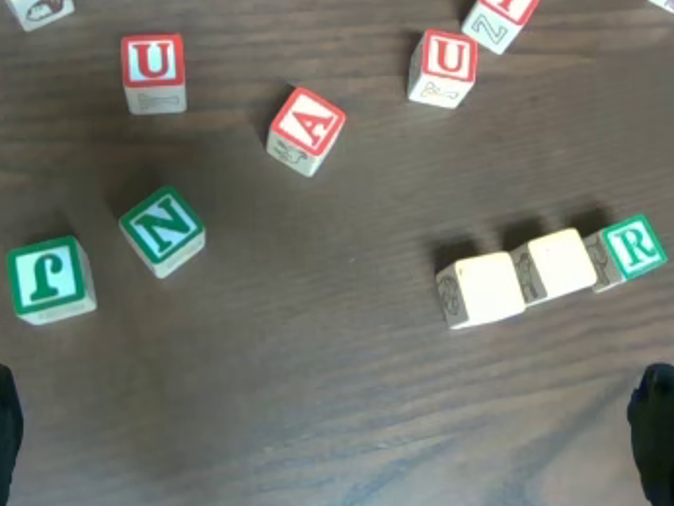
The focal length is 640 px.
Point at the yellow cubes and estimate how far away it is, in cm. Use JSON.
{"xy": [476, 290], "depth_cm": 30.0}
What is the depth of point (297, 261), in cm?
32.3
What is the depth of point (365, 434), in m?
0.30
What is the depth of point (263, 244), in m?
0.32
